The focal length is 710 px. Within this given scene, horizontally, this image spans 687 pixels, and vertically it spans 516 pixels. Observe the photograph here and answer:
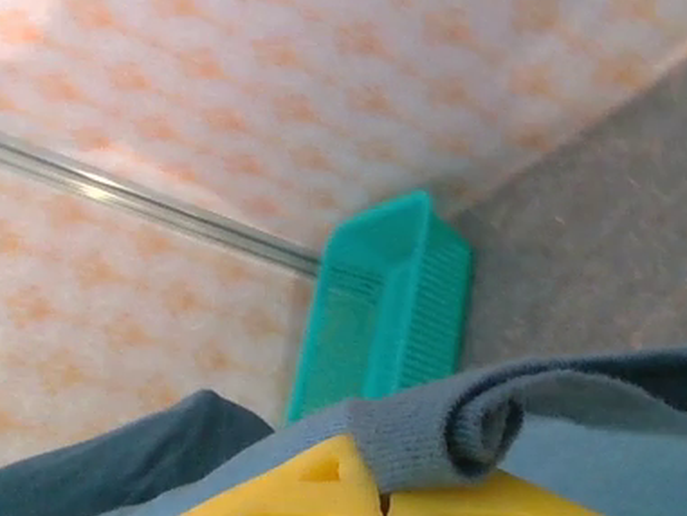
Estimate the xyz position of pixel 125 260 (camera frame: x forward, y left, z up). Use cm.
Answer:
(99.1, 29.8, -0.2)

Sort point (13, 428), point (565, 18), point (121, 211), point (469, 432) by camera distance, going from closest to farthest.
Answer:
1. point (469, 432)
2. point (565, 18)
3. point (13, 428)
4. point (121, 211)

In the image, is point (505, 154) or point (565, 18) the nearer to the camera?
point (565, 18)

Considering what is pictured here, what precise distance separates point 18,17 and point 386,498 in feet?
2.67

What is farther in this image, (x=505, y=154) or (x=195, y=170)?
(x=195, y=170)

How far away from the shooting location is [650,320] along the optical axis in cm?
64.5

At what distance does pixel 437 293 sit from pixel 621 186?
0.25 meters

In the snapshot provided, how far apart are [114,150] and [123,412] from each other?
1.106 ft

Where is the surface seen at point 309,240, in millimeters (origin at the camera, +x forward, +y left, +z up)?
(1111, 52, 28)

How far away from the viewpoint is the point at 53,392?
2.892 ft

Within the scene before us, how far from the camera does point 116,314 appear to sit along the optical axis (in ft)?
3.14

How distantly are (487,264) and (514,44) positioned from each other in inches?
11.24

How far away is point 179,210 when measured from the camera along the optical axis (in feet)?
3.41

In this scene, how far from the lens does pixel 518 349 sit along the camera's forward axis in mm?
787

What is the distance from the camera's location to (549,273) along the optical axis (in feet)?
2.57

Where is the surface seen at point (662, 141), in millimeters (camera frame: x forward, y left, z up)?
(696, -328, 119)

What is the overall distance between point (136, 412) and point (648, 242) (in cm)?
64.8

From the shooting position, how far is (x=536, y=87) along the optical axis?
771 mm

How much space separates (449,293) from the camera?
0.87 meters

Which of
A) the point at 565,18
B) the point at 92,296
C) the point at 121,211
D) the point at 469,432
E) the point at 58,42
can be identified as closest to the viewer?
the point at 469,432

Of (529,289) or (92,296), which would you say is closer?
(529,289)

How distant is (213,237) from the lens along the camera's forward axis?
106.5 centimetres
